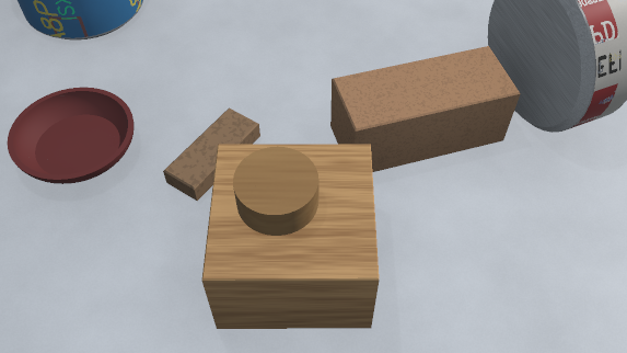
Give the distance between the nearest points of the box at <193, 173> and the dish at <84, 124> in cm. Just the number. 2
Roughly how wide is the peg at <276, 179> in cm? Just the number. 3
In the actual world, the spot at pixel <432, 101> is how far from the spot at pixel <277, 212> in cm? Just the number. 11
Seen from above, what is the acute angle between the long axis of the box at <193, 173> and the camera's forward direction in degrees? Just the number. 35
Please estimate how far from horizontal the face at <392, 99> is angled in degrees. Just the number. 0
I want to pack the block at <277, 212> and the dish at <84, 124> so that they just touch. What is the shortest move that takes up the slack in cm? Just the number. 6
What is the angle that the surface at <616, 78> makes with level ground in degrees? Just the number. 71
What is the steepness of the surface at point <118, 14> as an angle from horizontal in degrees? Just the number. 90
